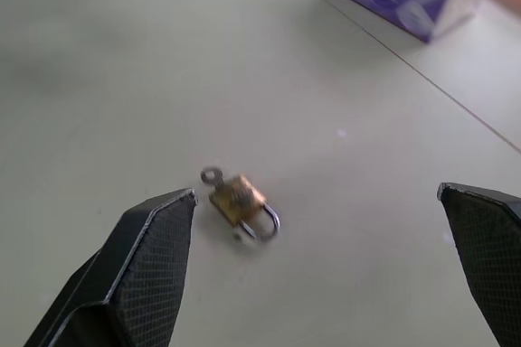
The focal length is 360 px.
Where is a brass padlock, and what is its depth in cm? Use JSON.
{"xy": [236, 198], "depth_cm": 19.3}
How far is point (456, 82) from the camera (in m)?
0.273
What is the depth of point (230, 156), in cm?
21.4
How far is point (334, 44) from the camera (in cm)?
29.4
